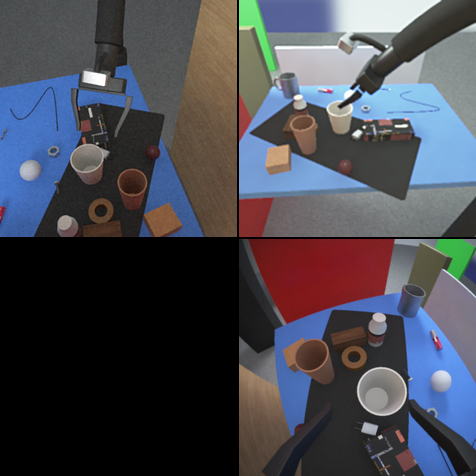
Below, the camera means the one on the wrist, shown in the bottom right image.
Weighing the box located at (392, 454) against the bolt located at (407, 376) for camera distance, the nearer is the box.
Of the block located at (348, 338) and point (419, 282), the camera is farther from point (419, 282).
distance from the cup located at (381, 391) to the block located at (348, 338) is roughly 150 mm
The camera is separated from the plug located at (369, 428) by 244 mm.
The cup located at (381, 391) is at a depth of 293 mm.
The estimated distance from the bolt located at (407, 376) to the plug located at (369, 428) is 158 mm.
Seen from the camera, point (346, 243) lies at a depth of 366 mm.
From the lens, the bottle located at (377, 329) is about 293 mm away.
